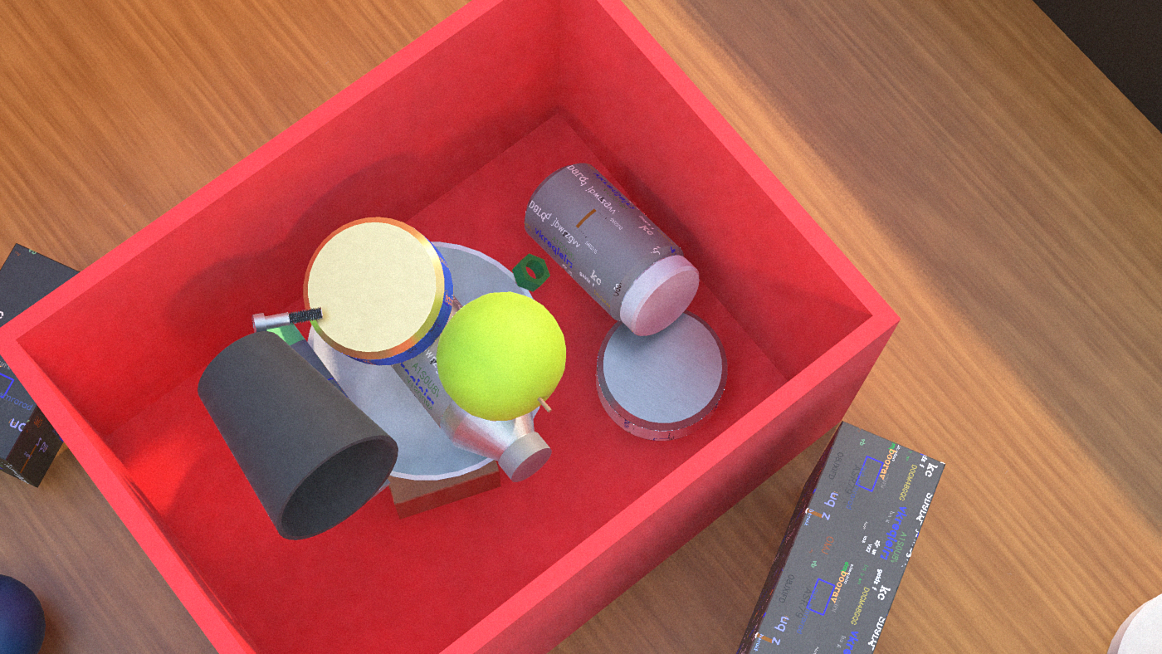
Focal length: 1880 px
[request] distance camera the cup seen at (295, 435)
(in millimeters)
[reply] about 1015 mm
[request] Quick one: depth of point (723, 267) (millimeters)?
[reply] about 1214 mm
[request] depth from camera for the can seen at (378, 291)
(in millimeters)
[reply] about 1101 mm
